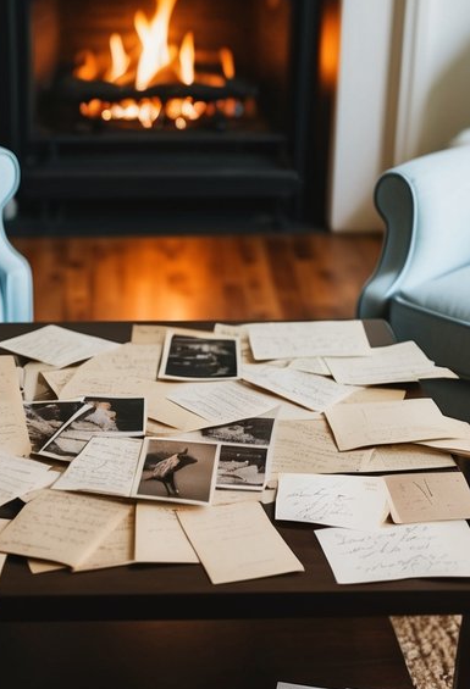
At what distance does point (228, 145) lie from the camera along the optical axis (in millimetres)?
3612

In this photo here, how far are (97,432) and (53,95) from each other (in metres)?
2.09

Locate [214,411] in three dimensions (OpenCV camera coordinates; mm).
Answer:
(-30, 94, 1805)

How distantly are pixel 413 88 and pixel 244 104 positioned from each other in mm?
518

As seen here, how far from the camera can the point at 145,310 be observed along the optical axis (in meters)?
3.10

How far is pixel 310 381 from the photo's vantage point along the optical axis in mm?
1900

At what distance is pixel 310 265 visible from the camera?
3415 millimetres

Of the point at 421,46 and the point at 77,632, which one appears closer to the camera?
the point at 77,632

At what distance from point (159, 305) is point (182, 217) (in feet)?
1.98

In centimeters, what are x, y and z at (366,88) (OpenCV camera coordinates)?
(37, -71, 346)

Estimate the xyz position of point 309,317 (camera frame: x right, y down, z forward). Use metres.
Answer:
(0.18, -0.07, 3.08)

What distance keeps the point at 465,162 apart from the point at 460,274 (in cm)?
23

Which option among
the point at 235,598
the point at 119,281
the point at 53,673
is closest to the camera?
the point at 235,598

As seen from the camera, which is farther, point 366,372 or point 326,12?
point 326,12

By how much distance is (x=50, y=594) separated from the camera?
56.4 inches

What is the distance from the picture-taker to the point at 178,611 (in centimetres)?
146

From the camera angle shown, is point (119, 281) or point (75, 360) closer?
point (75, 360)

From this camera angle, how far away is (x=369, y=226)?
11.9 ft

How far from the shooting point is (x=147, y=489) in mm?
1625

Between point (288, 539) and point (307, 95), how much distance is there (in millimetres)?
2179

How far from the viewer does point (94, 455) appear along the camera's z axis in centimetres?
169

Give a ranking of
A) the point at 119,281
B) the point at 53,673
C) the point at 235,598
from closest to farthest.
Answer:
the point at 235,598 < the point at 53,673 < the point at 119,281

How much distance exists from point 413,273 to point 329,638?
0.69m
